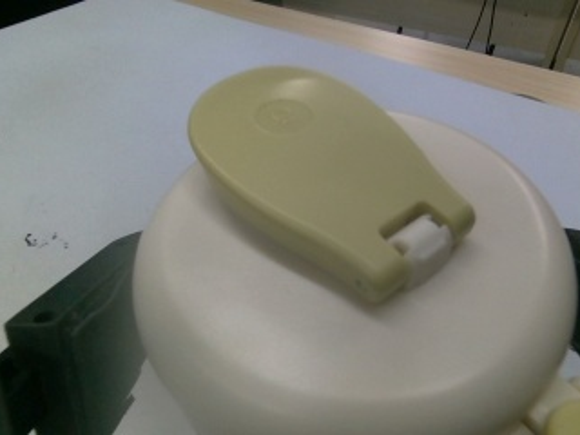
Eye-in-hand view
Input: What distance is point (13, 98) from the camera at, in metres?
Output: 0.361 metres.
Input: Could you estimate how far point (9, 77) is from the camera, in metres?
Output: 0.393 metres.
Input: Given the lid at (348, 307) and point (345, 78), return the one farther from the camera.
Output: Point (345, 78).
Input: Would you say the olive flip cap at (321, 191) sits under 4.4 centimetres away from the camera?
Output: Nope.
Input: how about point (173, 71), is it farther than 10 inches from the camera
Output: Yep.
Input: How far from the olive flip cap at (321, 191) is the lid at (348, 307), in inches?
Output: 0.7 inches.
